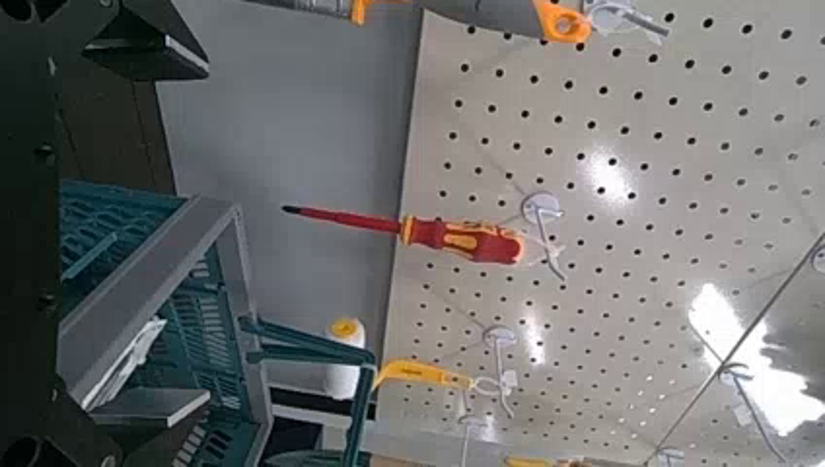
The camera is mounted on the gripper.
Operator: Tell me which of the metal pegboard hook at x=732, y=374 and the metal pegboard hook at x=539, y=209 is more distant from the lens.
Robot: the metal pegboard hook at x=732, y=374
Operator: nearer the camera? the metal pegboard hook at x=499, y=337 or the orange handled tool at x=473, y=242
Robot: the orange handled tool
